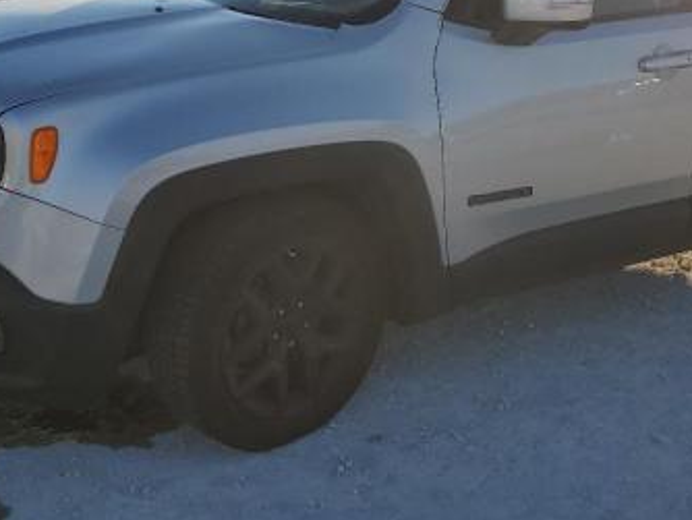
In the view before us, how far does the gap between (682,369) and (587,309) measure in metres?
0.63

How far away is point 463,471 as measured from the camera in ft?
11.1

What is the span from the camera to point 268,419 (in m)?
3.45

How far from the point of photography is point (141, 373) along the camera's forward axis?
13.2 feet

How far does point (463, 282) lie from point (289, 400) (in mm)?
708

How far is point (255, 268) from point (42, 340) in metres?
0.64

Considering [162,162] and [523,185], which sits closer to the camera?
[162,162]

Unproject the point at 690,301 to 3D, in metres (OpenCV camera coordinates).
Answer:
(1.54, 0.19, 4.70)

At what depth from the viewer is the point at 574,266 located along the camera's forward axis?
389 cm

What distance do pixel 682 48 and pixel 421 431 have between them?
1.70 m

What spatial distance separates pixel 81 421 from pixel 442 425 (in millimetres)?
1214

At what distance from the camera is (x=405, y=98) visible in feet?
11.0

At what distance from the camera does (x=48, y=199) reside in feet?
9.66

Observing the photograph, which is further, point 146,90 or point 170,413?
point 170,413

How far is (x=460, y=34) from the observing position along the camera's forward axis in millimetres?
3459

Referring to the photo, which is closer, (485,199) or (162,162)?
(162,162)

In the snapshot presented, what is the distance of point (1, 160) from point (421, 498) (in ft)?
5.13

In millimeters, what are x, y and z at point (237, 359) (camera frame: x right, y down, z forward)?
(-334, 304, 3340)

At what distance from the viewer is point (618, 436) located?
11.8ft

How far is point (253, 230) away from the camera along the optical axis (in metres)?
3.21

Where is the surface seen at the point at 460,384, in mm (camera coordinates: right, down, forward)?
(425, 456, 3946)
